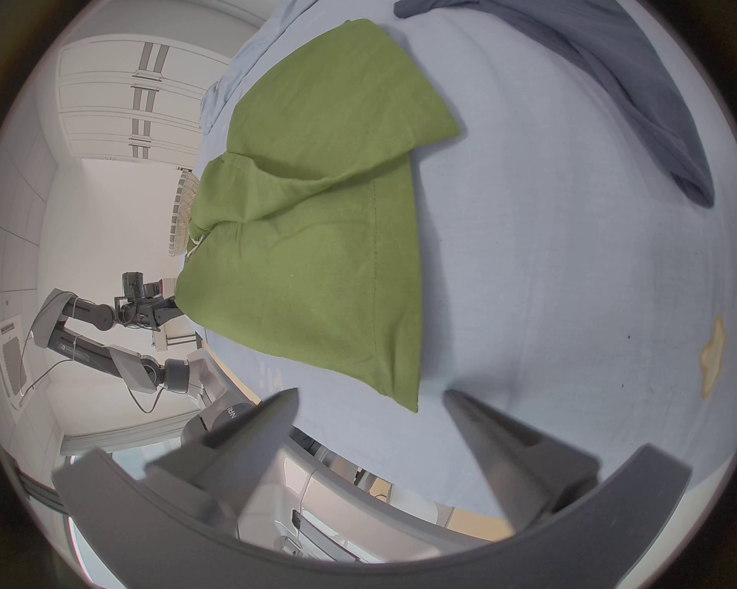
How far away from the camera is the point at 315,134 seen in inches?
4.91

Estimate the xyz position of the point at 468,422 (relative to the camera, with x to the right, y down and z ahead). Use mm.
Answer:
(43, 54, 71)

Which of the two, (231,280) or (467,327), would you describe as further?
(231,280)

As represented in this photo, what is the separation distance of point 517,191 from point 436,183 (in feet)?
0.121

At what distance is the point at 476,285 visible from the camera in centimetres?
7.7

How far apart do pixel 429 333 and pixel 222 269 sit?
0.277m

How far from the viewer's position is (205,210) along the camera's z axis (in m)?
0.196

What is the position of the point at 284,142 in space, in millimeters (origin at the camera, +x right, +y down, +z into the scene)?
(-78, -141, 148)

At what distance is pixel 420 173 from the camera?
88mm

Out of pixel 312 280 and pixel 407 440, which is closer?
pixel 407 440

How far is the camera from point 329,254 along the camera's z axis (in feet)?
0.388

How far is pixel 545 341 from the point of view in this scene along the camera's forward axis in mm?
60

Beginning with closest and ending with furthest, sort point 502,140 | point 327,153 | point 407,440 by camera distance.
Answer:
point 502,140
point 407,440
point 327,153

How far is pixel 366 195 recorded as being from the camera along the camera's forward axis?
0.103 metres

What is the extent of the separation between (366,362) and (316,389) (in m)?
0.064

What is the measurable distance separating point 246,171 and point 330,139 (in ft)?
0.351

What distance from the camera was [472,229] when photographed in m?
0.076

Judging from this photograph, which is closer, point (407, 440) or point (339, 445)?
point (407, 440)

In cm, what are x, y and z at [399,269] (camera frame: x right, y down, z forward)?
(1.5, -1.2, 9.4)

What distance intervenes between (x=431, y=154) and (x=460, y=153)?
0.015m

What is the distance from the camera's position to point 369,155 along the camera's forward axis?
97 mm

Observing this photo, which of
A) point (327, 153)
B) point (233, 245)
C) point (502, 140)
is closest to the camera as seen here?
point (502, 140)

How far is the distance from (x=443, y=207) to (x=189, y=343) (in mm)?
3799
